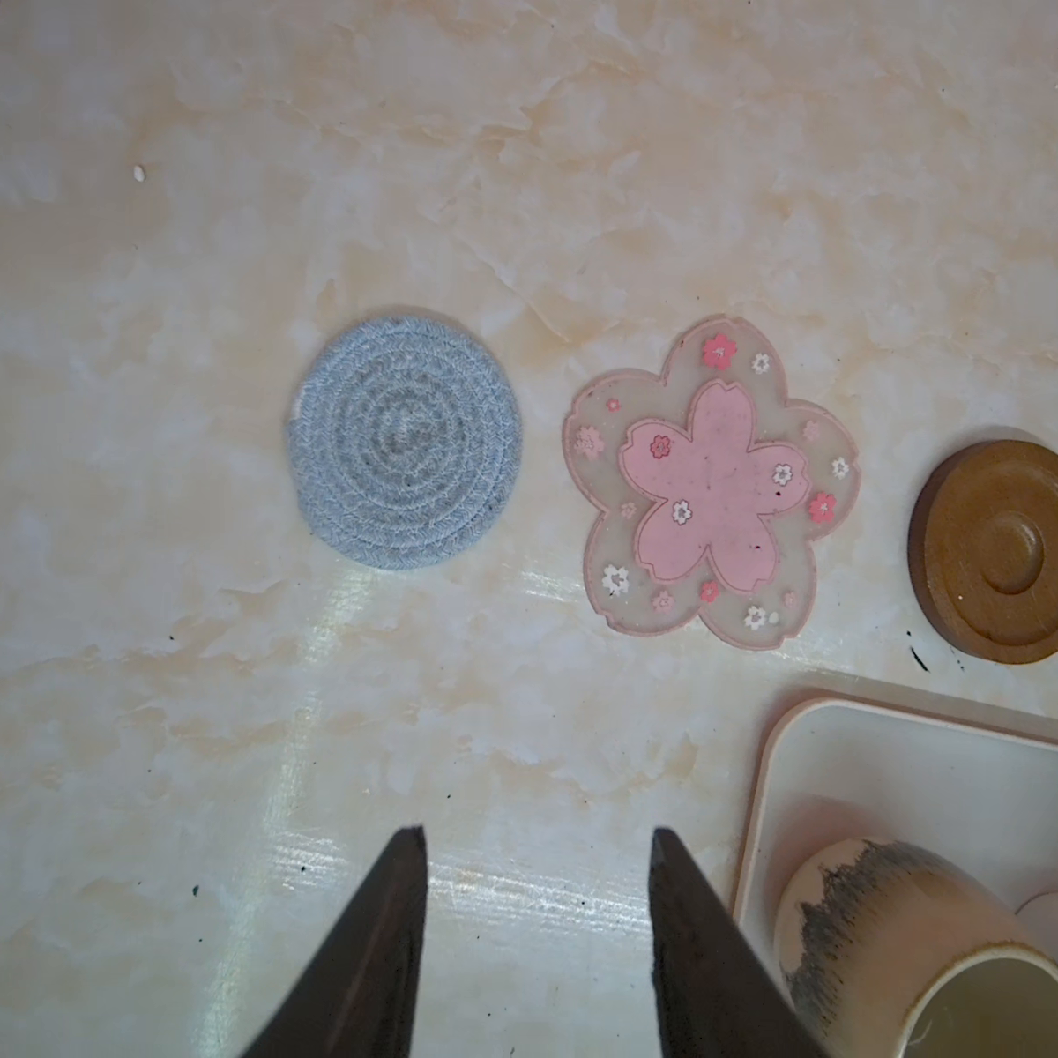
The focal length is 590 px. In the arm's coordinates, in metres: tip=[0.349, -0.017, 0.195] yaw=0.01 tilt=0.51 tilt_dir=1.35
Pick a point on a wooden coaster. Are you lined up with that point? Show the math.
Wooden coaster: pixel (1003, 538)
Where the gripper would land: (479, 649)
Gap right in the picture ≈ 0.273 m
Gap up in the picture ≈ 0.048 m
Picture right, in the arm's axes = (cos(yaw), sin(yaw)) = (cos(0.01), sin(0.01)) = (1.000, 0.010)
Picture up, in the arm's axes = (-sin(yaw), cos(yaw)) = (-0.010, 1.000)
Move = gap right × picture right + gap up × picture up = 0.273 × (1.000, 0.010) + 0.048 × (-0.010, 1.000) = (0.273, 0.051) m
Goal = tip + move = (0.349, -0.017) + (0.273, 0.051) = (0.622, 0.034) m
Distance to move = √(0.273² + 0.051²) = 0.278 m
Lined up (within 0.02 m)? 0.278 ≥ 0.02, so no
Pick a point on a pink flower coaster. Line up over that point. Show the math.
Pink flower coaster: pixel (716, 472)
Where the gripper would land: (479, 649)
Gap right in the picture ≈ 0.116 m
Gap up in the picture ≈ 0.079 m
Picture right, in the arm's axes = (cos(yaw), sin(yaw)) = (cos(0.01), sin(0.01)) = (1.000, 0.010)
Picture up, in the arm's axes = (-sin(yaw), cos(yaw)) = (-0.010, 1.000)
Move = gap right × picture right + gap up × picture up = 0.116 × (1.000, 0.010) + 0.079 × (-0.010, 1.000) = (0.115, 0.080) m
Goal = tip + move = (0.349, -0.017) + (0.115, 0.080) = (0.464, 0.063) m
Distance to move = √(0.115² + 0.080²) = 0.140 m
Lined up before moving (within 0.02 m)? 0.140 ≥ 0.02, so no
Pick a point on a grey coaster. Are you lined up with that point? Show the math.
Grey coaster: pixel (404, 416)
Where the gripper would land: (479, 649)
Gap right in the picture ≈ -0.035 m
Gap up in the picture ≈ 0.099 m
Picture right, in the arm's axes = (cos(yaw), sin(yaw)) = (cos(0.01), sin(0.01)) = (1.000, 0.010)
Picture up, in the arm's axes = (-sin(yaw), cos(yaw)) = (-0.010, 1.000)
Move = gap right × picture right + gap up × picture up = -0.035 × (1.000, 0.010) + 0.099 × (-0.010, 1.000) = (-0.036, 0.099) m
Goal = tip + move = (0.349, -0.017) + (-0.036, 0.099) = (0.313, 0.082) m
Distance to move = √((-0.036)² + 0.099²) = 0.105 m
Lined up (within 0.02 m)? 0.105 ≥ 0.02, so no
